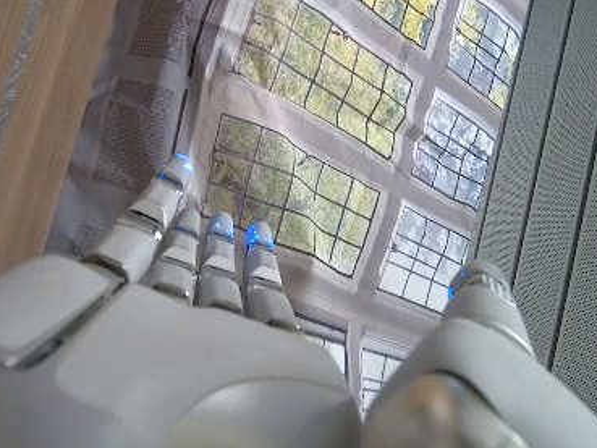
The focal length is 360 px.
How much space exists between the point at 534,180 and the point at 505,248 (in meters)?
0.283

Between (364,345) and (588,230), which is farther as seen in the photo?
(588,230)

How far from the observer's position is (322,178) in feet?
2.168

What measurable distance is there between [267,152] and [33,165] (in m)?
0.331

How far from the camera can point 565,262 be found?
1.411 m

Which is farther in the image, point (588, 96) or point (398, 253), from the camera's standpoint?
point (588, 96)

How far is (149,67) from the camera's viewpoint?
0.560m

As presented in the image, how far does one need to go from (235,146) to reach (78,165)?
0.860ft

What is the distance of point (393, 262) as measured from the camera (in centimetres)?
75.4

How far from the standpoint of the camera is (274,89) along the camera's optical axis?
0.604m

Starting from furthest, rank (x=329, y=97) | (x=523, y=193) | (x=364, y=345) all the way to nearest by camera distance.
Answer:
(x=523, y=193) > (x=364, y=345) > (x=329, y=97)

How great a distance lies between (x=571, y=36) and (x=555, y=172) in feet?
1.820

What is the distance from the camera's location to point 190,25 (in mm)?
565

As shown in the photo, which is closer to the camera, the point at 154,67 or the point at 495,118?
the point at 154,67

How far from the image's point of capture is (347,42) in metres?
0.670

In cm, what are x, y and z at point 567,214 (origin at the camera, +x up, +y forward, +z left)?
(3.4, 145.6, -98.5)

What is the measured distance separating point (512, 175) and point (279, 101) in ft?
4.821

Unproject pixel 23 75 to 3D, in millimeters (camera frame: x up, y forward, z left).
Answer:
(136, 326, 272)

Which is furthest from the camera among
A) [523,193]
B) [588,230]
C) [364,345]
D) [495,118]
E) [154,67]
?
[523,193]

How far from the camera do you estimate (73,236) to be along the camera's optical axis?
55.6 cm

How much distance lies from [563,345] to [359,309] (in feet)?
3.341

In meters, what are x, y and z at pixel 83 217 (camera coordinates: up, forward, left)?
(0.010, 0.562, 0.361)

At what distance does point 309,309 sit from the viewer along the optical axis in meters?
0.608
